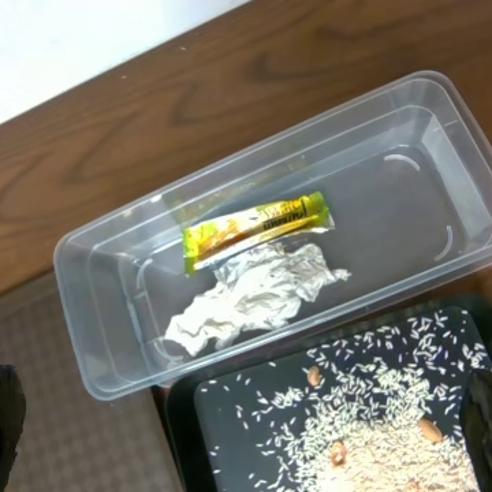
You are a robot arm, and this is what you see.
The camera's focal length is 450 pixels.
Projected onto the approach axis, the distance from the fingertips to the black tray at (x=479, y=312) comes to 23 centimetres.
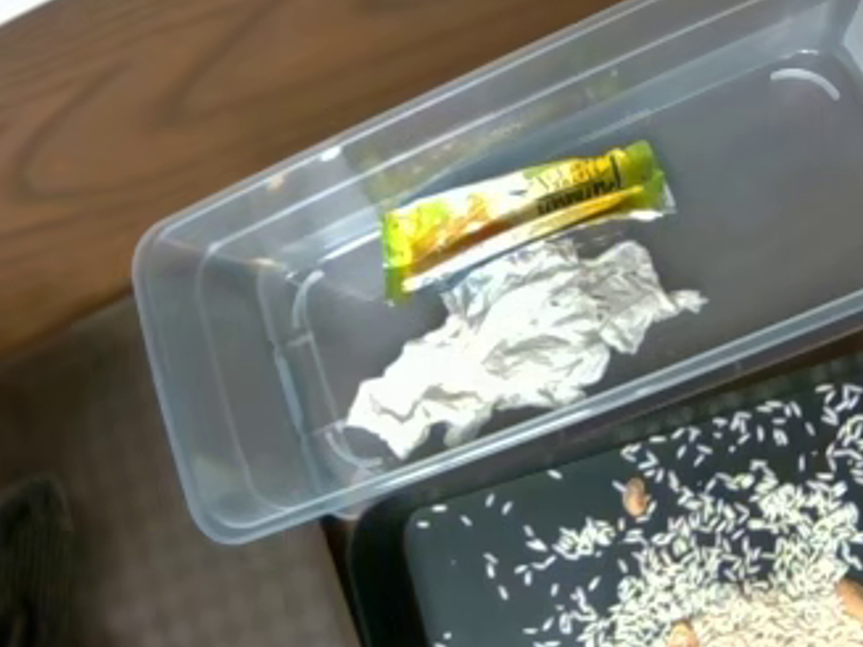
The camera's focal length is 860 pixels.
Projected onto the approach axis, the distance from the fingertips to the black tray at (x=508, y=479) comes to 24 centimetres.
